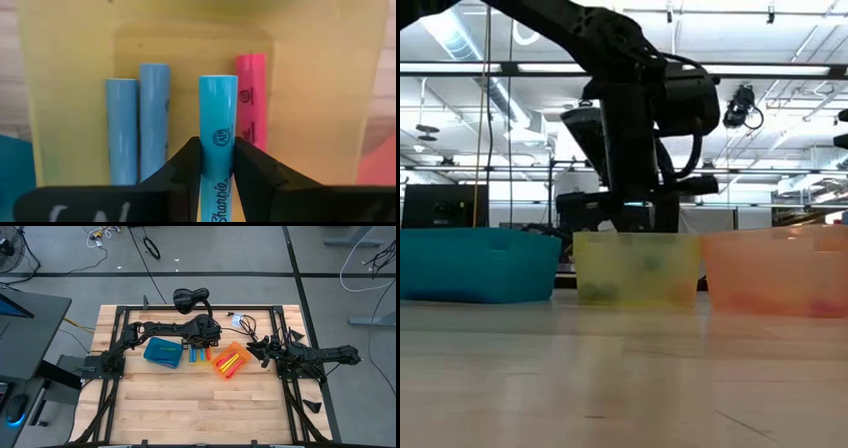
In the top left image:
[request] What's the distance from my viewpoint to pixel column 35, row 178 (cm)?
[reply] 12.9 cm from the camera.
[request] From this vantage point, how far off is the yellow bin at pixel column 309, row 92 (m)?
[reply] Estimated at 0.144 m.
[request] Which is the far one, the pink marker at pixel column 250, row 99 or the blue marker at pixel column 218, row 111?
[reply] The pink marker lies farther out.
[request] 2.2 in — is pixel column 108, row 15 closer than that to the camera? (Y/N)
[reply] N
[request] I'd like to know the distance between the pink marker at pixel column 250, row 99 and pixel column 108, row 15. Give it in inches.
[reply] Close to 3.9 in.
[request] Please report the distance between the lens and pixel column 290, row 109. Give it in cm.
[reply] About 14.4 cm from the camera.
